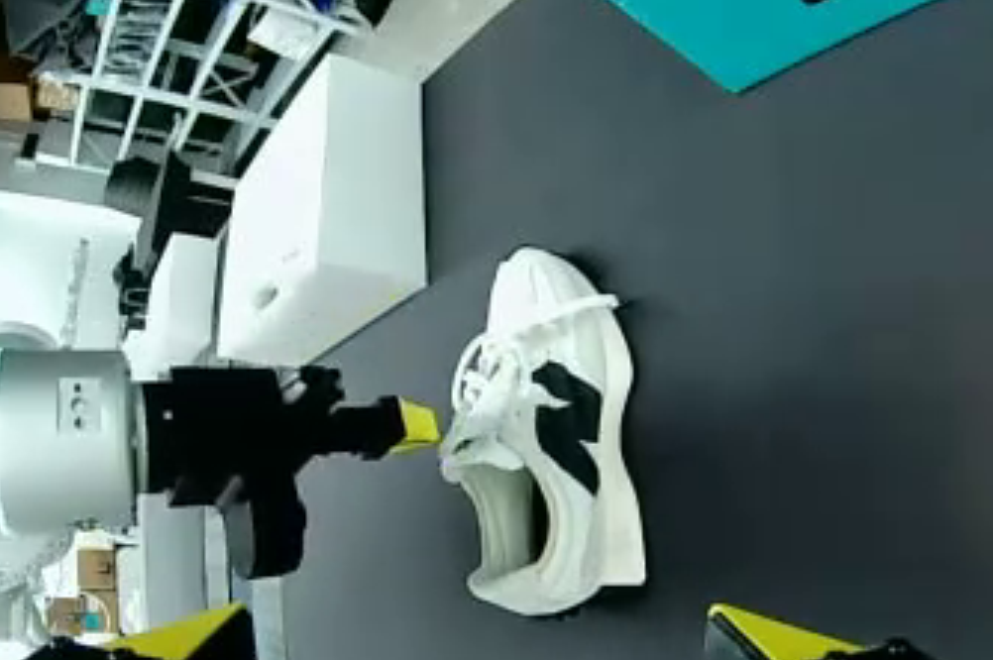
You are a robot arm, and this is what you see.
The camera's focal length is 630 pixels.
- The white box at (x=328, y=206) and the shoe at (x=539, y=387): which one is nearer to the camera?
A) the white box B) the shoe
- B
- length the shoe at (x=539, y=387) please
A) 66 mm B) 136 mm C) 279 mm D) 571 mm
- C
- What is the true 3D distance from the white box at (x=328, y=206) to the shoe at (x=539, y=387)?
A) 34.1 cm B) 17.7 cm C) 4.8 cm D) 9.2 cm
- A
